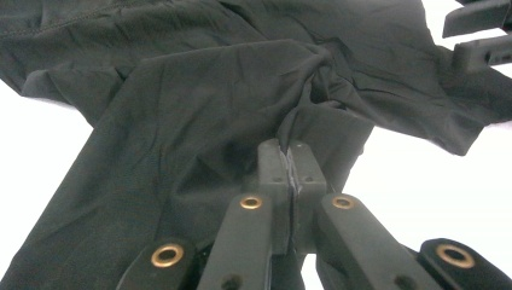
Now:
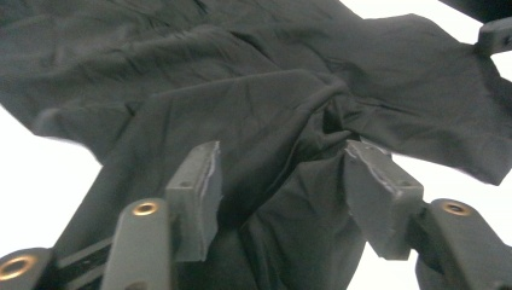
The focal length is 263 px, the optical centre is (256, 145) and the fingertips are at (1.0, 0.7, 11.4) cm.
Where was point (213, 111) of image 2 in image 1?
[204, 76]
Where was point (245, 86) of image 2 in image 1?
[236, 53]
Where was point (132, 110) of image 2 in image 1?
[122, 74]
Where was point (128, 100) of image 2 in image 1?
[117, 65]
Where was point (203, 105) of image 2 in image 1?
[195, 71]
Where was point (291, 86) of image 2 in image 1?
[281, 54]
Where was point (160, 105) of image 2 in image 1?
[152, 69]
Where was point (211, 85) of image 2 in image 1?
[202, 51]
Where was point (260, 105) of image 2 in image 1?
[250, 72]
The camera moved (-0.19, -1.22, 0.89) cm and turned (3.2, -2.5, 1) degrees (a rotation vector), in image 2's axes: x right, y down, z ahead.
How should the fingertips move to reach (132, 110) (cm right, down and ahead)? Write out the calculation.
Match in image 1: (122, 74)
Lens distortion: small
With the camera's turn undone = (122, 74) rotated by (-3.2, 2.5, -1) degrees = (137, 93)
Parallax in y = 93 − 110 = -17 px
Pixels from centre = 93 − 145 = -52 px
Depth = (focal length × move down − pixels from centre × move ahead) / parallax = (263 × (-1.22) − (-52) × 0.89) / (-17) = (-320.86 − (-46.28)) / (-17) = -274.58 / (-17) = 16.2 cm
Right of the camera = (x − centre x) × depth / focal length = (132 − 256) × 16.2 / 263 = -7.6 cm
Down from the camera = (y − centre y) × depth / focal length = (110 − 145) × 16.2 / 263 = -2.2 cm
Offset = (right, down, depth) − fingertips = (-7.6, -2.2, 16.2) − (1.0, 0.7, 11.4) = (-8.6, -2.9, 4.8) cm
Between the fingers? no
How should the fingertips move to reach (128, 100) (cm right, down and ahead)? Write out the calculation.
Match in image 1: (117, 65)
Lens distortion: small
With the camera's turn undone = (117, 65) rotated by (-3.2, 2.5, -1) degrees = (132, 85)
Parallax in y = 85 − 100 = -15 px
Pixels from centre = 85 − 145 = -60 px
Depth = (focal length × move down − pixels from centre × move ahead) / parallax = (263 × (-1.22) − (-60) × 0.89) / (-15) = (-320.86 − (-53.4)) / (-15) = -267.46 / (-15) = 17.8 cm
Right of the camera = (x − centre x) × depth / focal length = (128 − 256) × 17.8 / 263 = -8.7 cm
Down from the camera = (y − centre y) × depth / focal length = (100 − 145) × 17.8 / 263 = -3.0 cm
Offset = (right, down, depth) − fingertips = (-8.7, -3.0, 17.8) − (1.0, 0.7, 11.4) = (-9.7, -3.7, 6.4) cm
Between the fingers? no
